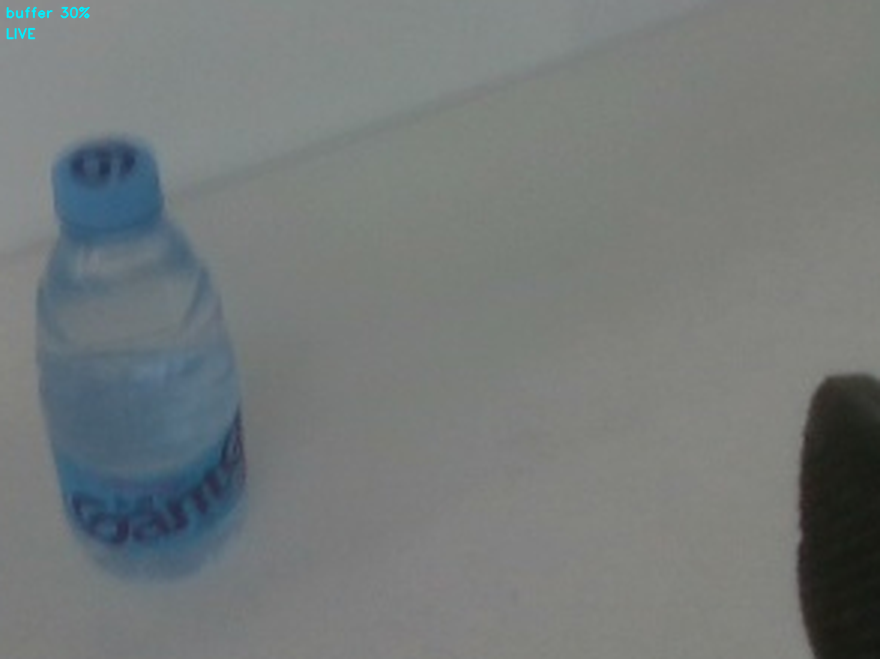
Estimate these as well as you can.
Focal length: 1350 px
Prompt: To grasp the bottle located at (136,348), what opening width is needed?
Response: Around 6.1 centimetres

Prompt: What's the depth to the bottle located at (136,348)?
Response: Around 40.6 centimetres

